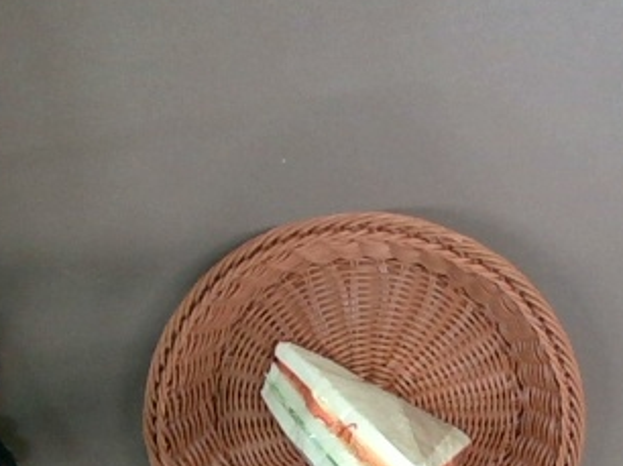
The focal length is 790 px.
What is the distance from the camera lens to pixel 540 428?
0.525m

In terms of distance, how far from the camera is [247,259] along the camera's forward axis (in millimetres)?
503

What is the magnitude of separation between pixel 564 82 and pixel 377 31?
0.127m

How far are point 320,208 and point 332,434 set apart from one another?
0.154 metres

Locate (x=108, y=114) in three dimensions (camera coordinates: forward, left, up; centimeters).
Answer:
(55.2, 13.0, 7.6)

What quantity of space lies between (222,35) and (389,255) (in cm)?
17.7

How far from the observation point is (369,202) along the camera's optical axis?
0.544m

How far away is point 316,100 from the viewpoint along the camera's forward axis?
0.536 metres

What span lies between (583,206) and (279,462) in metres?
0.284

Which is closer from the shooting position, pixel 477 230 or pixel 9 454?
pixel 477 230

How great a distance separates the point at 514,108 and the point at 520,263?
0.106 metres

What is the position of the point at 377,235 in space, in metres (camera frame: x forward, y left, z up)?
(0.489, -0.041, -0.002)

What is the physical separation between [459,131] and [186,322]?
217mm

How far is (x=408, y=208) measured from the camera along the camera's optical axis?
542 millimetres

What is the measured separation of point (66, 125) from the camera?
557mm

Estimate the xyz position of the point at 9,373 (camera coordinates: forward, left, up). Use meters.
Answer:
(0.594, 0.214, -0.102)

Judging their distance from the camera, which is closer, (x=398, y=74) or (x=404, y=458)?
(x=404, y=458)

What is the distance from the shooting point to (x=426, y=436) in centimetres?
49.7

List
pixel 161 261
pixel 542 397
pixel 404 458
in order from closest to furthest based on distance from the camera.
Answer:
1. pixel 404 458
2. pixel 542 397
3. pixel 161 261

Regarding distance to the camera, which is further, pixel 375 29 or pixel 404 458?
pixel 375 29

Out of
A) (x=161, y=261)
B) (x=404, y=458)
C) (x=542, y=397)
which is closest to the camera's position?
(x=404, y=458)

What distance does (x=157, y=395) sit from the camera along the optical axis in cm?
52.6

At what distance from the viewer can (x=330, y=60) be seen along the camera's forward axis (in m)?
0.530
